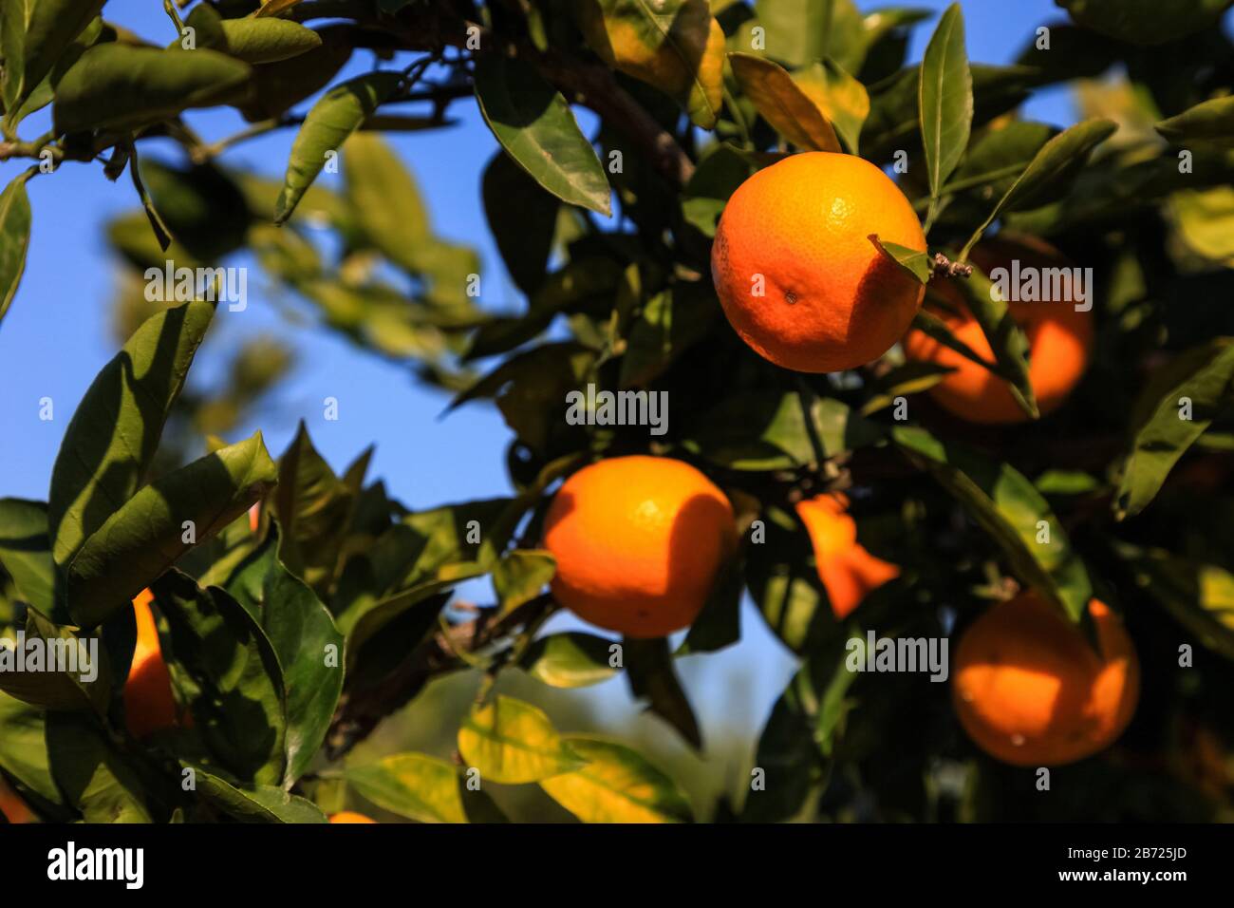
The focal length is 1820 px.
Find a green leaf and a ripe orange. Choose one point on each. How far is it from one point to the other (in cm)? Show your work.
Green leaf: pixel (121, 426), depth ≈ 62.6 cm
Ripe orange: pixel (817, 263), depth ≈ 60.6 cm
Offset across the image ≈ 24.3 cm
Depth offset = 62.6 − 60.6 = 2.0 cm
Total distance = √(offset across the image² + depth offset²) = √(24.3² + 2.0²) = 24.4 cm
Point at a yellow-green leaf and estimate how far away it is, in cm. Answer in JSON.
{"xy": [143, 85], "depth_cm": 53.5}
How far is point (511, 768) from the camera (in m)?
0.71
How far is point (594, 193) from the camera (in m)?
0.64
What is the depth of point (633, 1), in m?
0.66
